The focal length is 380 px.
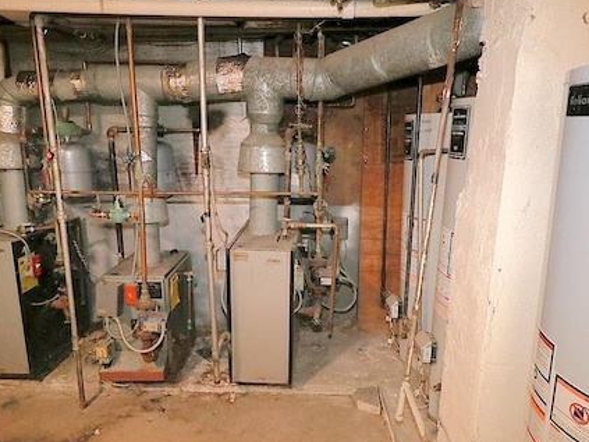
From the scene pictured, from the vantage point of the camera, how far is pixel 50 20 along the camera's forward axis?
2022 millimetres

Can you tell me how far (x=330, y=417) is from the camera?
2.20m

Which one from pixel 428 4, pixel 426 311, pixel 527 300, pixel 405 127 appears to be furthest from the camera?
pixel 405 127

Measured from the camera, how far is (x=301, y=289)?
265 cm

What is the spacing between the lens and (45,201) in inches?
101

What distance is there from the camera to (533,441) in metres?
0.99

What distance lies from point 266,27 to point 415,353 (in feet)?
7.26

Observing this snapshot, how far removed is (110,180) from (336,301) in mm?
2046

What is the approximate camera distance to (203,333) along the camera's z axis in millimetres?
3098

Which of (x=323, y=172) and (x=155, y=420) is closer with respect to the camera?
(x=155, y=420)

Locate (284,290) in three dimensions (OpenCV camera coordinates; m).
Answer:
(-0.06, 0.42, 2.27)

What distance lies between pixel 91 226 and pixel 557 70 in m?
3.09

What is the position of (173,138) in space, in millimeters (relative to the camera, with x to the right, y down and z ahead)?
(-936, -638, 2938)

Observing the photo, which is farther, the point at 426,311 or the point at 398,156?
the point at 398,156

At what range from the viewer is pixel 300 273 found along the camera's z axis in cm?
263

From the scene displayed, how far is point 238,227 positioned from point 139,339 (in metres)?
1.07

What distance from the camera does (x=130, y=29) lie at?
199cm

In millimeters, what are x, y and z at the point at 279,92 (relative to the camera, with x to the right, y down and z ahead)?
(-92, -792, 2321)

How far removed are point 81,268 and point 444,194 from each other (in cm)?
264

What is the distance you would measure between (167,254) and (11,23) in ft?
5.94

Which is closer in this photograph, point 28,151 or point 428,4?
point 428,4

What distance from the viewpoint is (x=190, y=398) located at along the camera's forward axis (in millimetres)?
2359

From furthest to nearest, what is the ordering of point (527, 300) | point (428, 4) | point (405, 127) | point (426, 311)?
point (405, 127), point (426, 311), point (428, 4), point (527, 300)
